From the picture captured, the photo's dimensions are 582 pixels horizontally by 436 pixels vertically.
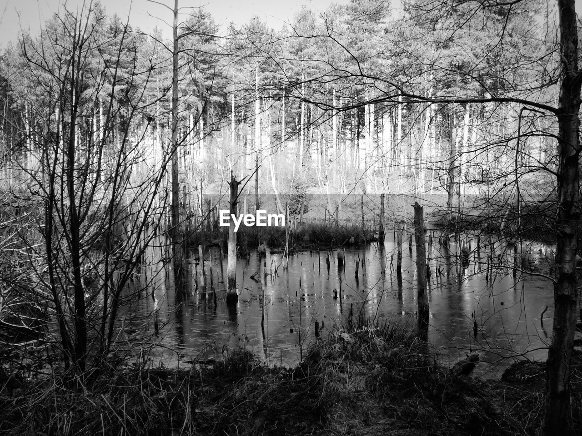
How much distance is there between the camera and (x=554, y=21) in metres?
2.76

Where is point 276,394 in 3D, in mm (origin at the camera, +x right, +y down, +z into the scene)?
(-154, 1903, 4602)

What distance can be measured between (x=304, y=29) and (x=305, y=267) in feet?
40.6

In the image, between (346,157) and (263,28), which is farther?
(346,157)

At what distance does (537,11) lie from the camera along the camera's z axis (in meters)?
2.91

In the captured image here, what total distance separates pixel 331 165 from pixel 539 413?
97.9 ft

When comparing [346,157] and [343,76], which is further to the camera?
[346,157]

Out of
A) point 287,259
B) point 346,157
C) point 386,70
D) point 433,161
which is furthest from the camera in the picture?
point 346,157

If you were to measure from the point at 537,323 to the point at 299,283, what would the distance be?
5737 mm

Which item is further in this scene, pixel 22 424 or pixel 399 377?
pixel 399 377

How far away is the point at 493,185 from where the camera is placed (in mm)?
3227

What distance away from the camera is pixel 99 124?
3.83m

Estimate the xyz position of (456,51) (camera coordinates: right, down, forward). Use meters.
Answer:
(1.27, -1.28, 3.29)

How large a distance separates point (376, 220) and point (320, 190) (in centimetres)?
813

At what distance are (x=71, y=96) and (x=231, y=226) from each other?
6.84m

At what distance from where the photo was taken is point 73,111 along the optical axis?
3.04 meters

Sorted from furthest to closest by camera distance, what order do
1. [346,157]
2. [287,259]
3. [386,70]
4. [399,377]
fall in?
[346,157]
[287,259]
[399,377]
[386,70]

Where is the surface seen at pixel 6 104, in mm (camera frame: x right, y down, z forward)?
(-3762, -1504, 5641)

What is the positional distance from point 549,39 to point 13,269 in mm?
4984

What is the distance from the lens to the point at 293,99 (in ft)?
10.1

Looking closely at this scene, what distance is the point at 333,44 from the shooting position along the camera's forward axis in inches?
119

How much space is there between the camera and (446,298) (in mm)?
10492

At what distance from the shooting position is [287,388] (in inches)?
188
